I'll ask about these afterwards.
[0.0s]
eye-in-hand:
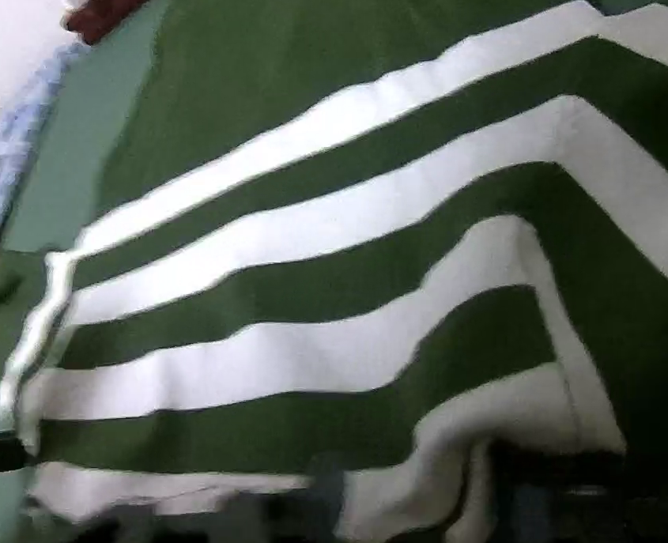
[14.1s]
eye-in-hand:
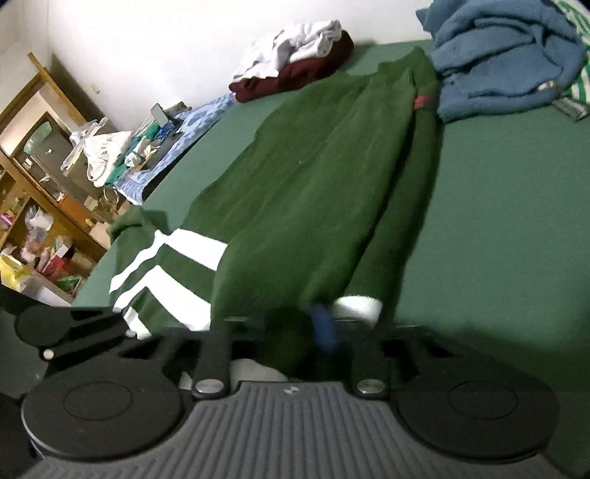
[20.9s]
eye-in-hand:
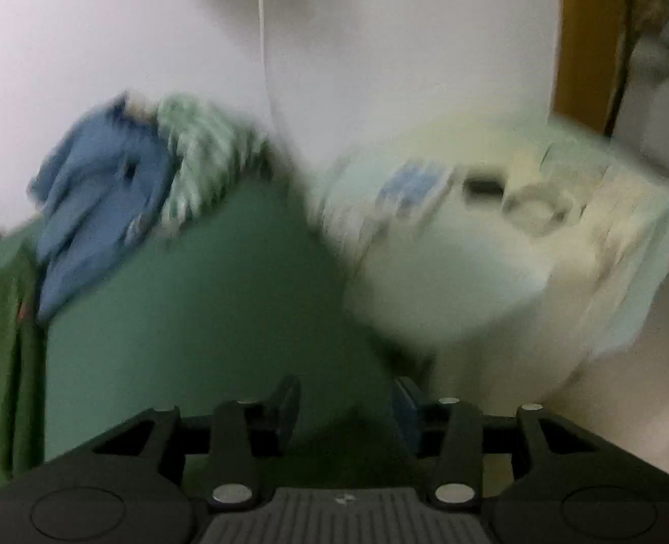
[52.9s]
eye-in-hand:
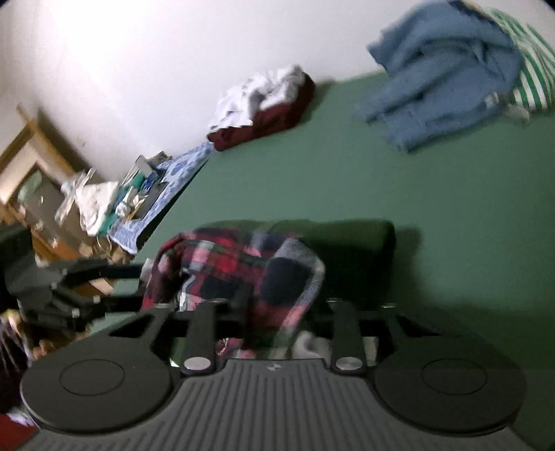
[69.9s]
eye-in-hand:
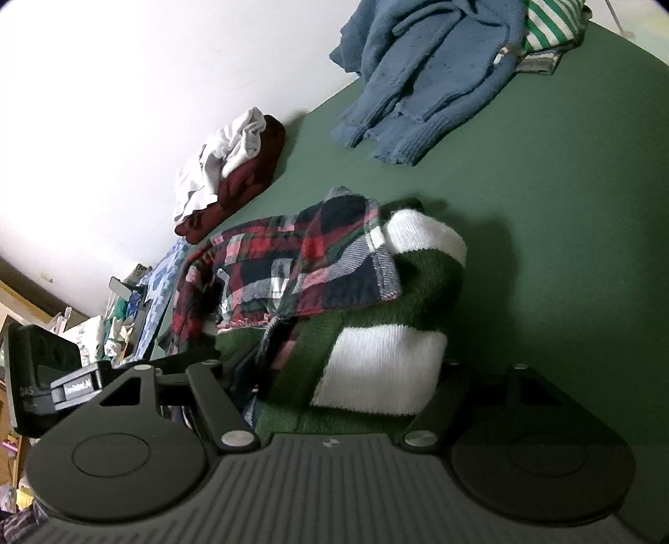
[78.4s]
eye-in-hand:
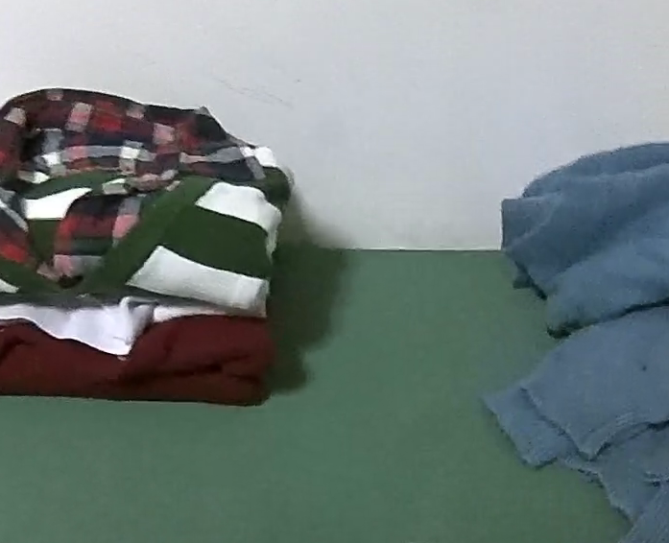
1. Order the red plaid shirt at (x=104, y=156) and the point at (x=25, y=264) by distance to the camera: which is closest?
point at (x=25, y=264)
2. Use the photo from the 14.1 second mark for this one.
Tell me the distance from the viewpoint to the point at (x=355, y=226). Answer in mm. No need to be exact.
196
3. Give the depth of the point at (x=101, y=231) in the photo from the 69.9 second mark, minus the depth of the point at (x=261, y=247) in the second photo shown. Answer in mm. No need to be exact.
696
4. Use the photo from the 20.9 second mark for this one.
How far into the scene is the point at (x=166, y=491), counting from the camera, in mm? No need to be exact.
52
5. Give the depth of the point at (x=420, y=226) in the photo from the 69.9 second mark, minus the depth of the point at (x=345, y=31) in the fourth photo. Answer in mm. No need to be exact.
-322
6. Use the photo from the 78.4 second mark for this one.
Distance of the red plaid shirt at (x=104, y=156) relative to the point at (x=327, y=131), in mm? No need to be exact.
178
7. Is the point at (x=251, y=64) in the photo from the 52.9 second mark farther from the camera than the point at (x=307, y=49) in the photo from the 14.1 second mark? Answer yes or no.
yes
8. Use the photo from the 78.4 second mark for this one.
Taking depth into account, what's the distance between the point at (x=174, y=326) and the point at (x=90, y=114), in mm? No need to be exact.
178
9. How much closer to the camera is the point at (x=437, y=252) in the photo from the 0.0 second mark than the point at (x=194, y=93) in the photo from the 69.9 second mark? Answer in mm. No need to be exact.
307
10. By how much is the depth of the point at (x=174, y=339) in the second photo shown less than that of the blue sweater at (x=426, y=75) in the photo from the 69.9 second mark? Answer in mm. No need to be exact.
182
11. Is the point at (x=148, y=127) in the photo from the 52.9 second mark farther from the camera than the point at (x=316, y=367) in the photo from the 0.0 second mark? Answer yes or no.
yes
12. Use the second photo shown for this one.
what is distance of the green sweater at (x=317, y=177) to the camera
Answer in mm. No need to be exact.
256
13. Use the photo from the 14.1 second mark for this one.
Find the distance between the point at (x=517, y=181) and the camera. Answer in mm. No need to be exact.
160
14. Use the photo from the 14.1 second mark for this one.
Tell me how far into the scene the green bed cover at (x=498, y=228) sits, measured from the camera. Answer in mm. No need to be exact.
151
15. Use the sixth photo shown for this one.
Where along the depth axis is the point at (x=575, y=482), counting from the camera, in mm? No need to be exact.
379
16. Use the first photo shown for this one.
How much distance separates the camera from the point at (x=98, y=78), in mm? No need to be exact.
599
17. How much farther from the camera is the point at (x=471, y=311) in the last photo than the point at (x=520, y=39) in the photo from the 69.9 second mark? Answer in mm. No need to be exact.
343
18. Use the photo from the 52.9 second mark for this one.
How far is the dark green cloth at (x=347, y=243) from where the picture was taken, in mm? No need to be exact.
179
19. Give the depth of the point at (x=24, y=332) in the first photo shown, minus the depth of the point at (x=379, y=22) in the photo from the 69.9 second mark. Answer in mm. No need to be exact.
151
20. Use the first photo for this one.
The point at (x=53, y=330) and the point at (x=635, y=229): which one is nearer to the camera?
point at (x=635, y=229)
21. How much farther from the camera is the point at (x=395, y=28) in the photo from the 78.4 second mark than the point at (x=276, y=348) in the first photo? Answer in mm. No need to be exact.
274
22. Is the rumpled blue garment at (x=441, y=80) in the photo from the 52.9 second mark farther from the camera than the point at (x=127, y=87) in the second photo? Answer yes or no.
no
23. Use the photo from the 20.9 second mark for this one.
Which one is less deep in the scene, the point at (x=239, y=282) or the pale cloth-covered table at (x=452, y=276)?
point at (x=239, y=282)
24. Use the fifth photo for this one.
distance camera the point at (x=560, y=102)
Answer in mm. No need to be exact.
162
